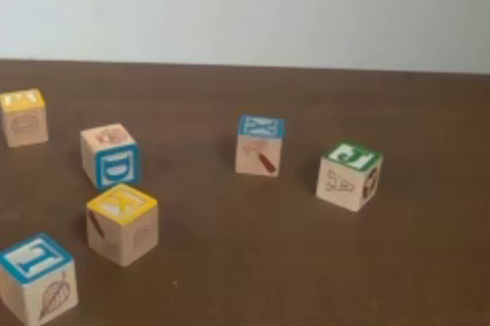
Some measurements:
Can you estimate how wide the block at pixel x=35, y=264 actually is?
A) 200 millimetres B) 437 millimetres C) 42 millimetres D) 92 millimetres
C
